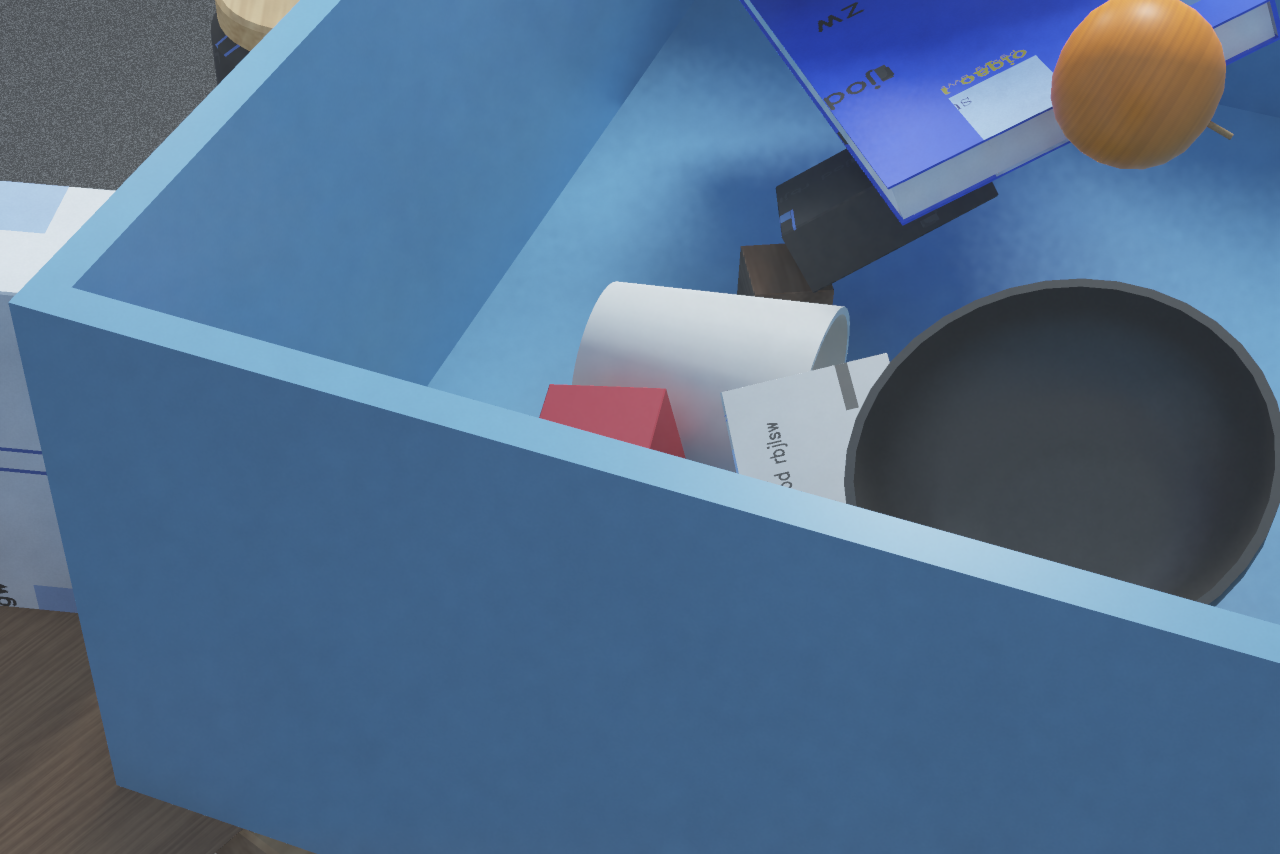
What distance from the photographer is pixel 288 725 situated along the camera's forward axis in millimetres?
678

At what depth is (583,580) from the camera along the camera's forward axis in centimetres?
57.9

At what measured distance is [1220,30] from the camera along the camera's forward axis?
2.614ft

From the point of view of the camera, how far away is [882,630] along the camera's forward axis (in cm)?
54.9

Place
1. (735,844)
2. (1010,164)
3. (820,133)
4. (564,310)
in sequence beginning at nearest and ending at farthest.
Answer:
(735,844), (1010,164), (564,310), (820,133)

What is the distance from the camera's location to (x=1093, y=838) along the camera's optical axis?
1.874 feet

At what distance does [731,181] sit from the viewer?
39.93 inches

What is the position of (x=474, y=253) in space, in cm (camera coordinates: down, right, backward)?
(-7.5, -7.2, -91.0)

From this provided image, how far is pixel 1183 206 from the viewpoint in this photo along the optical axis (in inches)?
39.77

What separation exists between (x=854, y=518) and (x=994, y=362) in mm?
138

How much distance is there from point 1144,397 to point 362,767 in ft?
0.902

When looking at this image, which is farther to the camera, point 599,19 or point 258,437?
point 599,19

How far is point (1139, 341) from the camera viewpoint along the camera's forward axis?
0.642 m

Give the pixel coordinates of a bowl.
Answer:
(1079, 435)

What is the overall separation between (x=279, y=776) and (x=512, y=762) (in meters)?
0.098

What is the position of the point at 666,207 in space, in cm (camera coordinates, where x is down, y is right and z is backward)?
(-10.5, 1.3, -99.7)

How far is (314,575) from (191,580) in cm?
4.8
